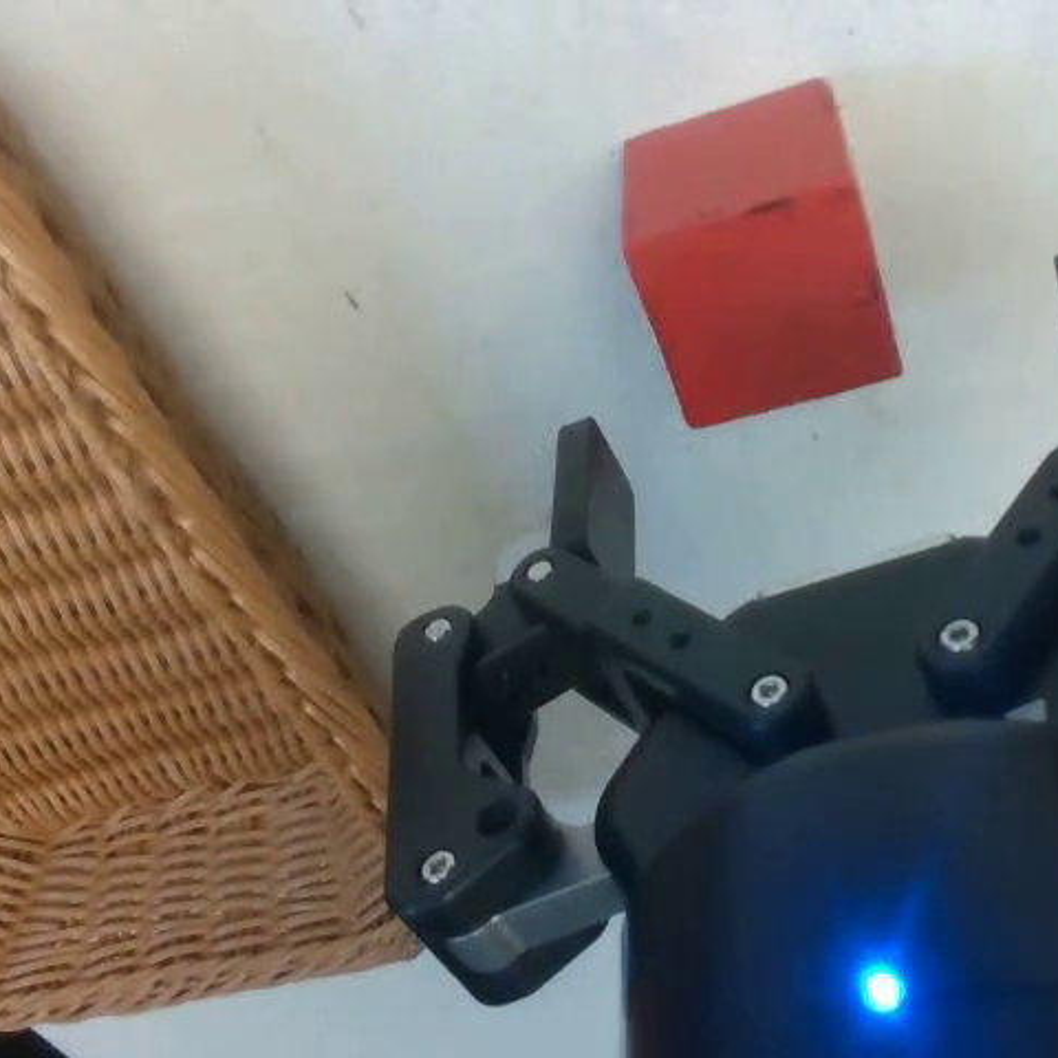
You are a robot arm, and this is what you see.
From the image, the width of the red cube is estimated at 4.8 cm.
